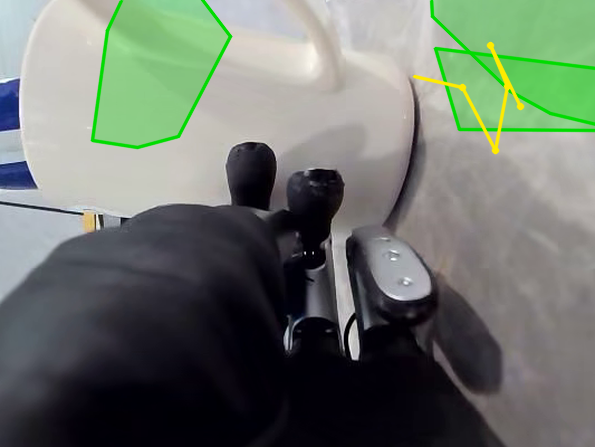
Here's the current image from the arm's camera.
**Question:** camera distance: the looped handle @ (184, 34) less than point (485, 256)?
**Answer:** No.

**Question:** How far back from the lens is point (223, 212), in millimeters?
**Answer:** ~77 mm.

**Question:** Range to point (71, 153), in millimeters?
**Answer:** ~122 mm.

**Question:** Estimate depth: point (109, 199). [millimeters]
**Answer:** ~132 mm.

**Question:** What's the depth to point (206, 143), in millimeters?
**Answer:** ~121 mm.

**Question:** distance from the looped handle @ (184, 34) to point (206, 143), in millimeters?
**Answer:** ~38 mm.

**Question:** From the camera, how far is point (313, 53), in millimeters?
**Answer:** ~118 mm.

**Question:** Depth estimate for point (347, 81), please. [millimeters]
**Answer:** ~122 mm.

